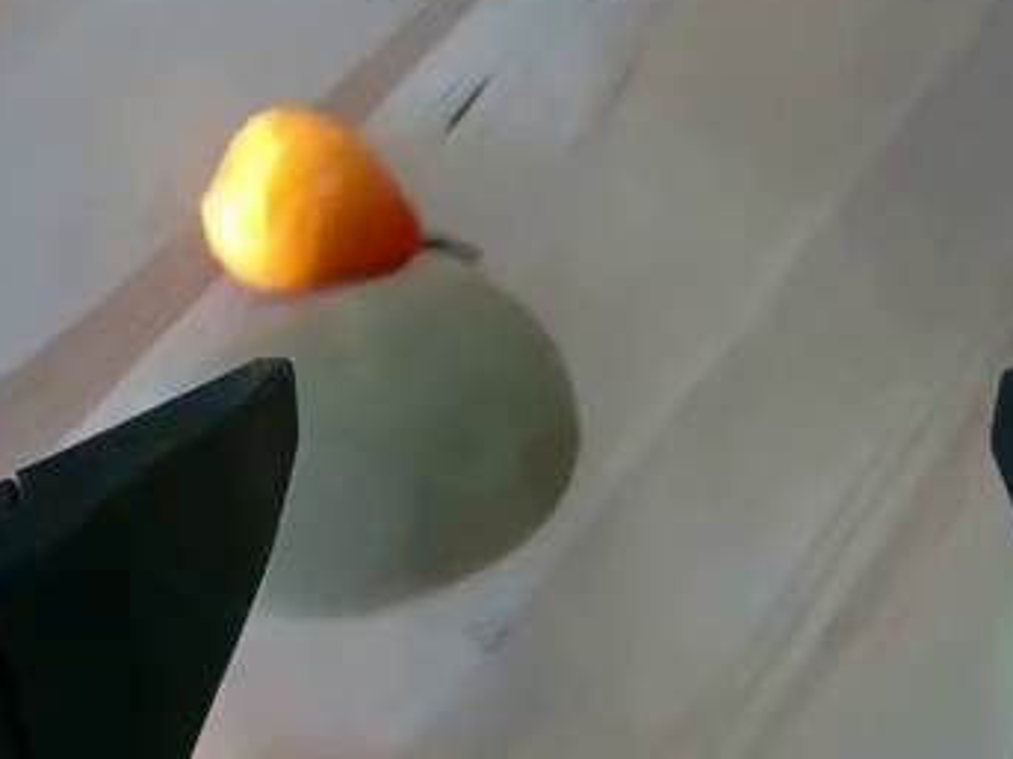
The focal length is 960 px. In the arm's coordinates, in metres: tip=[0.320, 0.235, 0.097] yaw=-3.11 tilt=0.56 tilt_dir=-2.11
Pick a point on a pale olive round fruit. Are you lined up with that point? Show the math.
Pale olive round fruit: pixel (417, 438)
Spot straight below the gripper: (545, 411)
Offset right in the image ≈ -0.019 m
Offset up in the image ≈ -0.003 m
Image right, in the arm's axes = (cos(yaw), sin(yaw)) = (cos(-3.11), sin(-3.11)) = (-1.000, -0.032)
Image up, in the arm's axes = (-sin(yaw), cos(yaw)) = (0.032, -1.000)
Move = offset right * image right + offset up * image up = -0.019 * (-1.000, -0.032) + (-0.003) * (0.032, -1.000) = (0.019, 0.004) m
New position = tip + move = (0.320, 0.235) + (0.019, 0.004) = (0.339, 0.239) m
Distance to move = sqrt(0.019^2 + 0.004^2) = 0.019 m
Lined up (within 0.02 m)? 0.019 < 0.02, so yes
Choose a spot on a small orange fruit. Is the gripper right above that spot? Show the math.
Small orange fruit: pixel (311, 202)
Spot straight below the gripper: (545, 411)
Offset right in the image ≈ -0.035 m
Offset up in the image ≈ 0.033 m
Image right, in the arm's axes = (cos(yaw), sin(yaw)) = (cos(-3.11), sin(-3.11)) = (-1.000, -0.032)
Image up, in the arm's axes = (-sin(yaw), cos(yaw)) = (0.032, -1.000)
Move = offset right * image right + offset up * image up = -0.035 * (-1.000, -0.032) + 0.033 * (0.032, -1.000) = (0.036, -0.032) m
New position = tip + move = (0.320, 0.235) + (0.036, -0.032) = (0.356, 0.203) m
Distance to move = sqrt(0.036^2 + (-0.032)^2) = 0.048 m
Lined up (within 0.02 m)? 0.048 >= 0.02, so no
